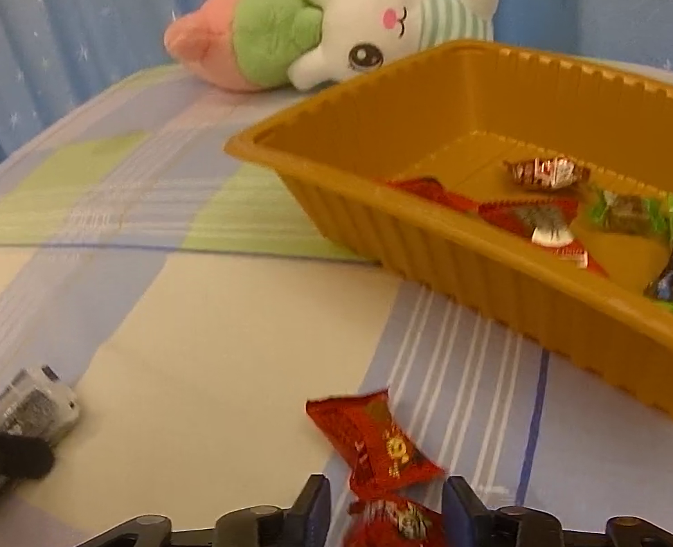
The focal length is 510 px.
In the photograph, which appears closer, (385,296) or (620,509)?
(620,509)

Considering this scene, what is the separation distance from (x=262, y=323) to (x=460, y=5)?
1.170 ft

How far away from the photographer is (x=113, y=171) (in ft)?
1.457

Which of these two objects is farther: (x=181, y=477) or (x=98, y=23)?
(x=98, y=23)

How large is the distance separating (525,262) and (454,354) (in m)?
0.076

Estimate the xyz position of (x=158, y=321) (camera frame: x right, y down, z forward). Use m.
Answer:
(-0.097, 0.023, 0.270)

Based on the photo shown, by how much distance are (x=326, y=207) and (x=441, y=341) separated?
87 millimetres

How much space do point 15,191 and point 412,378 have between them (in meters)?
0.494

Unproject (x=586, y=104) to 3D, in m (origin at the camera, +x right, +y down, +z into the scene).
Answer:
(0.155, -0.115, 0.294)

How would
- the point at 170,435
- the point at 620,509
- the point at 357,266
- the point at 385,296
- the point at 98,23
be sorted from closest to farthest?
1. the point at 620,509
2. the point at 170,435
3. the point at 385,296
4. the point at 357,266
5. the point at 98,23

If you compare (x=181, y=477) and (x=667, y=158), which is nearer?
(x=181, y=477)

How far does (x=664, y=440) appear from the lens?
162 mm

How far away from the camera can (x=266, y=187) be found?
1.163 feet

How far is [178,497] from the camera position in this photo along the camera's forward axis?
0.185 meters

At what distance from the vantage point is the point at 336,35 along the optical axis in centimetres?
43.5

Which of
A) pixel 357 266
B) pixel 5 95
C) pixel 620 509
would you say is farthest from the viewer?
pixel 5 95

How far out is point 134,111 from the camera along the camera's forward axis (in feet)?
1.909

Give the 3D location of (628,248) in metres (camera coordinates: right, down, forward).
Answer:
(0.151, -0.018, 0.241)

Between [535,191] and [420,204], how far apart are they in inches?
5.69

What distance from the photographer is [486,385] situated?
20.0 centimetres

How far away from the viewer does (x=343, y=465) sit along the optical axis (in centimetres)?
18.4

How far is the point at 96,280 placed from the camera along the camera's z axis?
1.030 ft

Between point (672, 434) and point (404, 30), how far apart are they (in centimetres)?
38.6
